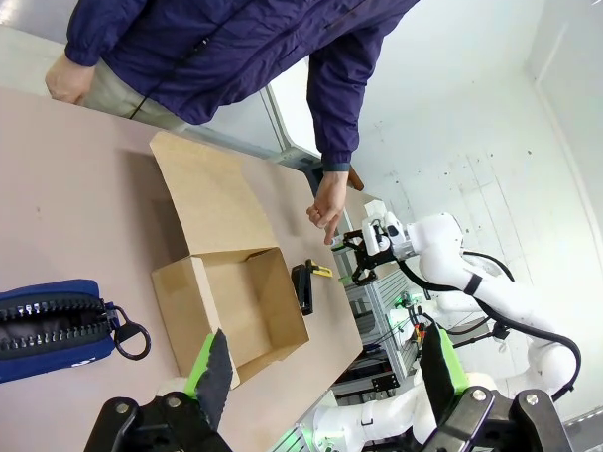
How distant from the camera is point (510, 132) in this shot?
9.432ft

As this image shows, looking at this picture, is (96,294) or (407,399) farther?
(407,399)

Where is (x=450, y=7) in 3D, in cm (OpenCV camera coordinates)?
(94.8, -139.7, 185.3)

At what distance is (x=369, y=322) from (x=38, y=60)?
2.382 metres

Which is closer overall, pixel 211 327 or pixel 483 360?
pixel 211 327

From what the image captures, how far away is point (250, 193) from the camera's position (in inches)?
26.42

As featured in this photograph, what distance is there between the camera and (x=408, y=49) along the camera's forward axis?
2.240m

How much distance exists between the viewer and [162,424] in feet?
0.317

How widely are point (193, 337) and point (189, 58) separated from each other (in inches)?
17.09

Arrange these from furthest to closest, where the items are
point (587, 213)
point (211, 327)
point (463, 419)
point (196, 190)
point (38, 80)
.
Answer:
point (587, 213), point (38, 80), point (196, 190), point (211, 327), point (463, 419)

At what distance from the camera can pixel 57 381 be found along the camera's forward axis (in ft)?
0.975

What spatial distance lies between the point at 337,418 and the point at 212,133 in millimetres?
2007

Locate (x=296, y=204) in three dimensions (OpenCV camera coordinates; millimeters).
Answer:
(-15, -60, 1003)

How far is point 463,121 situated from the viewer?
3.057 m

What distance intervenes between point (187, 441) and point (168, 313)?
16.07 inches

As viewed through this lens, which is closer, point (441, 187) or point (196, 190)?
point (196, 190)

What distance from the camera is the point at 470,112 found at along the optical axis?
9.919ft

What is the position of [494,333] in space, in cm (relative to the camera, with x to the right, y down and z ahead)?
(123.4, 68.8, 200.0)

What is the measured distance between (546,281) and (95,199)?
349.0 centimetres

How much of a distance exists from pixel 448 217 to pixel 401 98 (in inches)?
95.82

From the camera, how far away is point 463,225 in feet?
10.199

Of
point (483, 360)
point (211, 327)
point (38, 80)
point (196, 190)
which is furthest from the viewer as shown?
point (483, 360)

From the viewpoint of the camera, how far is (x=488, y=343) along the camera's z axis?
118.55 inches
